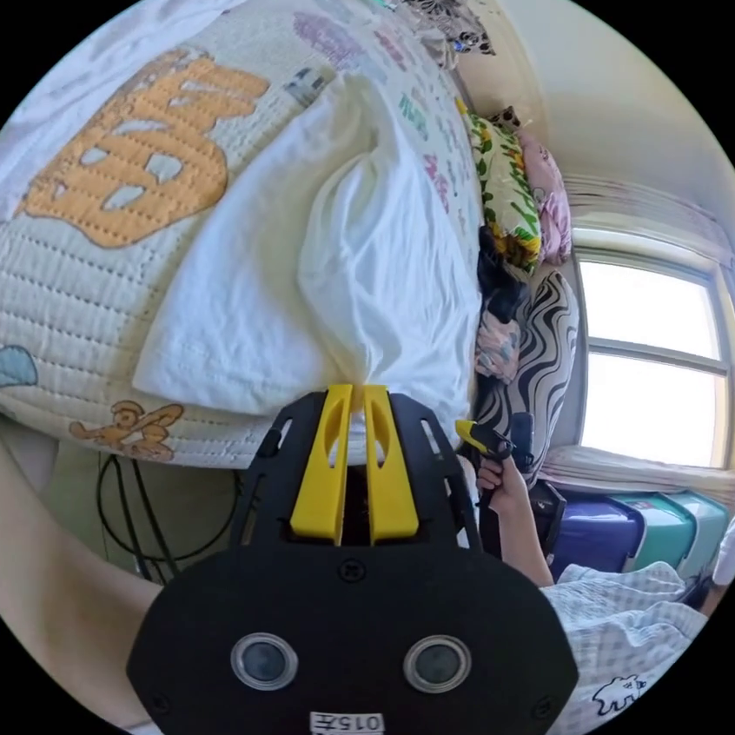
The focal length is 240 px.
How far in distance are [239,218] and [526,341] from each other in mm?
1119

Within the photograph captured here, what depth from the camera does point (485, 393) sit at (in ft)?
2.968

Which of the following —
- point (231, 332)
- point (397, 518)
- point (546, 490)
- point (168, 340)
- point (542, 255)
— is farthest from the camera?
point (542, 255)

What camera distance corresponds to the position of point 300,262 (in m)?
0.158

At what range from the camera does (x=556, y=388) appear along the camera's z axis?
0.826m

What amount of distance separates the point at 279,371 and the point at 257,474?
0.090 meters

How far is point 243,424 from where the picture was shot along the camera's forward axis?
0.149 meters

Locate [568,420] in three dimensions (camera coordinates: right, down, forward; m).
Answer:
(1.218, 0.298, 1.168)

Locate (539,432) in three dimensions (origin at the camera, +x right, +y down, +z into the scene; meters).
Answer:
(0.646, 0.232, 0.764)

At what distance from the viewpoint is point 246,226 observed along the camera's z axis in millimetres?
122

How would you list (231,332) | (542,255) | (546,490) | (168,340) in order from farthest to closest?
(542,255)
(546,490)
(231,332)
(168,340)

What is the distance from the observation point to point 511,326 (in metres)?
0.867

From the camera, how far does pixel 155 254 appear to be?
82 millimetres

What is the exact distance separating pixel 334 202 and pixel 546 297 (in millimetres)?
1291

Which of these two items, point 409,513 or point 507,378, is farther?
point 507,378

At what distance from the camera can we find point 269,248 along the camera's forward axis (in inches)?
5.43

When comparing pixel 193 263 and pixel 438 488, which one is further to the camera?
pixel 193 263

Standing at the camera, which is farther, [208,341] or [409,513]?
[208,341]

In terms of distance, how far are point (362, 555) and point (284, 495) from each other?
0.031 meters

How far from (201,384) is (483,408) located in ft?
3.105

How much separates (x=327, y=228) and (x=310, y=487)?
0.554 feet

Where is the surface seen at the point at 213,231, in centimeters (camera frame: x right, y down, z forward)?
(-8.2, -7.5, 10.5)

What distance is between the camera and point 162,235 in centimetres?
8.4
